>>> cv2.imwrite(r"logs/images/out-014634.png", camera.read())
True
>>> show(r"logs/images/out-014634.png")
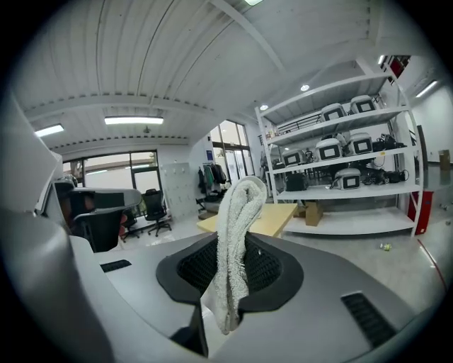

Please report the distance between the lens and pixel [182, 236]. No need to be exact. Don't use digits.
two hundred four centimetres
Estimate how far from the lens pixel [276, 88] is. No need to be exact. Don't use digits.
one hundred sixty centimetres
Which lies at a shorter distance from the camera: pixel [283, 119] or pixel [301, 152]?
pixel [301, 152]
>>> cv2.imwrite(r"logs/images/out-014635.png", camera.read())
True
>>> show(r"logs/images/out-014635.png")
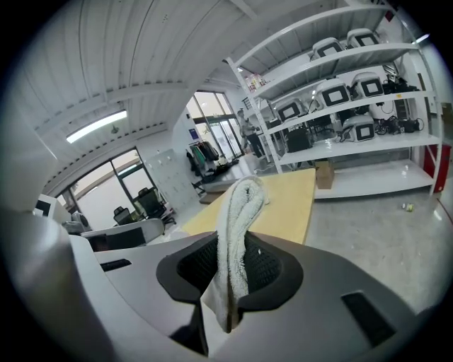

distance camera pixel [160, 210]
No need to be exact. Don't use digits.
two hundred thirty-nine centimetres
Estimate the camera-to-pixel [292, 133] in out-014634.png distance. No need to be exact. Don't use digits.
one hundred twelve centimetres
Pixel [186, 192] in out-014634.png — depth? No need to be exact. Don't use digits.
three hundred thirty centimetres
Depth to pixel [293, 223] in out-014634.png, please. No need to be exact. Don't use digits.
one hundred forty centimetres
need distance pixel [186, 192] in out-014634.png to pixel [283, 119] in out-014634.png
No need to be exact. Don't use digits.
three hundred twenty-four centimetres
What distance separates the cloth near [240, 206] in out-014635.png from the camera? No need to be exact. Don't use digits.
ten centimetres
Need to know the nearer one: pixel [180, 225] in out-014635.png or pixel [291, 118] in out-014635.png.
pixel [291, 118] in out-014635.png
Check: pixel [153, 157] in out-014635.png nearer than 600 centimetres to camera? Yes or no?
yes
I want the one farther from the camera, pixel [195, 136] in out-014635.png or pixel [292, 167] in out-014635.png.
pixel [195, 136] in out-014635.png
